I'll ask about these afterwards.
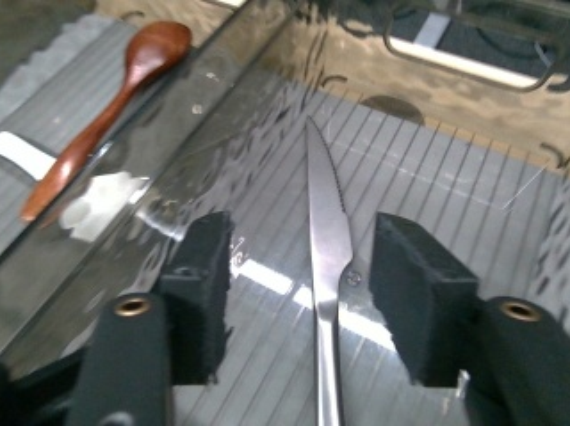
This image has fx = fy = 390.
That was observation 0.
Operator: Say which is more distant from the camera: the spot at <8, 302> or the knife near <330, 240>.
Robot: The knife near <330, 240> sits farther back.
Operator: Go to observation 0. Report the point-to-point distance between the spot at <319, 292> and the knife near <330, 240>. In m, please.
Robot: My estimate is 0.028 m.
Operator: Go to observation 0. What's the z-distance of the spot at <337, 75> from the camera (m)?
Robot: It's about 0.253 m away.
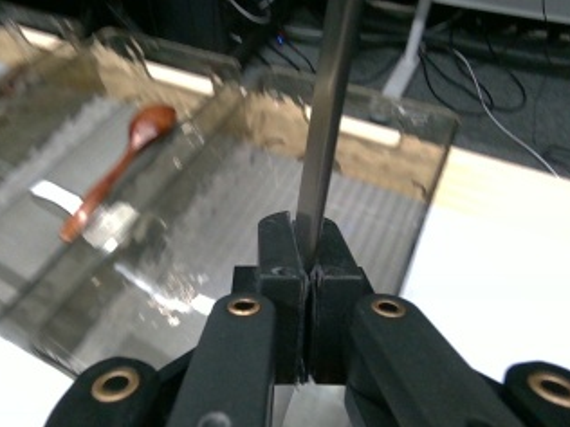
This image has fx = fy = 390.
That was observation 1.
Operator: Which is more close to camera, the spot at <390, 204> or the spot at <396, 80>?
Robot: That would be the spot at <390, 204>.
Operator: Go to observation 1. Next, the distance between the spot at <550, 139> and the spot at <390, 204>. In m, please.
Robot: ~1.270 m
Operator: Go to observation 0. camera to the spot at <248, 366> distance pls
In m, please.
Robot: Roughly 0.173 m.
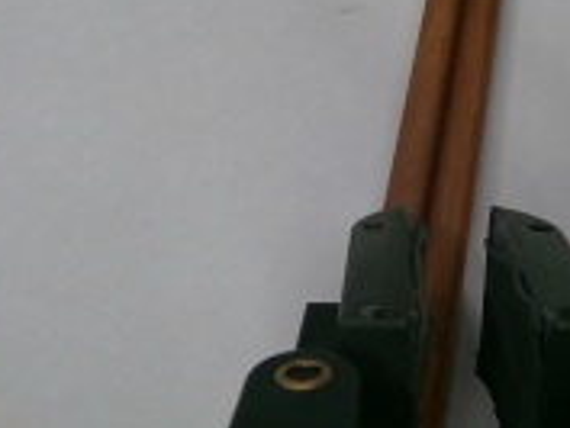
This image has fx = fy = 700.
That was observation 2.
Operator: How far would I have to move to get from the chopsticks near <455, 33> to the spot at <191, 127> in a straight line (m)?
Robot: Around 0.054 m, point to point.
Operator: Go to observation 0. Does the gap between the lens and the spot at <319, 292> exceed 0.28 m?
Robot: no
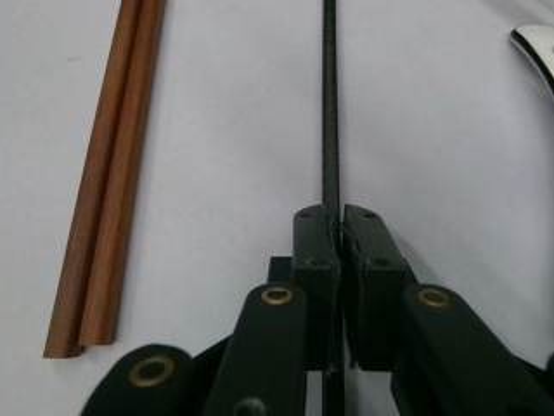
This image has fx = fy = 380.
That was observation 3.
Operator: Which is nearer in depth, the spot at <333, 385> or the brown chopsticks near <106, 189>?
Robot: It's the spot at <333, 385>.
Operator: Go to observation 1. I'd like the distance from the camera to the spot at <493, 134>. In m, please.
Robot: It's about 1.333 m away.
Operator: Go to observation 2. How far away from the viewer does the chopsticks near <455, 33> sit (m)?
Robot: Roughly 0.132 m.
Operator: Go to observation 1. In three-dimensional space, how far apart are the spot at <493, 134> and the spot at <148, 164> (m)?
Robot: That's roughly 1.339 m.
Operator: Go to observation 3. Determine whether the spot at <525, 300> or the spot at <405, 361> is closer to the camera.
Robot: The spot at <405, 361> sits closer.
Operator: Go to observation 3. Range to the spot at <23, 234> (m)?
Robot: The depth is 0.115 m.
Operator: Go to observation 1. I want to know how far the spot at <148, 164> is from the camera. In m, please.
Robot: I'd estimate 0.260 m.
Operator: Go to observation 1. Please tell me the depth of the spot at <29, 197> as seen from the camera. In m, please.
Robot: About 0.335 m from the camera.
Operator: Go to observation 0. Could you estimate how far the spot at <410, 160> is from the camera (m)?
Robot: The spot at <410, 160> sits about 0.227 m away.
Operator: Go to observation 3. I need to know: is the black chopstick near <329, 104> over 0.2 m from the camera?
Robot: no
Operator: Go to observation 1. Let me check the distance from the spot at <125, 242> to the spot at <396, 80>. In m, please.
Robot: About 1.438 m, straight-line.
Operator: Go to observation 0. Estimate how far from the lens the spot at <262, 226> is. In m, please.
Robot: I'd estimate 0.207 m.
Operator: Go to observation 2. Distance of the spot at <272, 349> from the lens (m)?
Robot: It's about 0.119 m away.
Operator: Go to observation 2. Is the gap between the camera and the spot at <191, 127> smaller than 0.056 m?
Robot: no
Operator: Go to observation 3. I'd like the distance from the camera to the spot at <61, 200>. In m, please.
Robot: Looks like 0.118 m.
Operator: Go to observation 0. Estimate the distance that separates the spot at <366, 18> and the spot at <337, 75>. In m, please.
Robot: 0.041 m
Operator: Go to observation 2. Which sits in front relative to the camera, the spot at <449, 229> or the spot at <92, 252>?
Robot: The spot at <449, 229> is nearer.
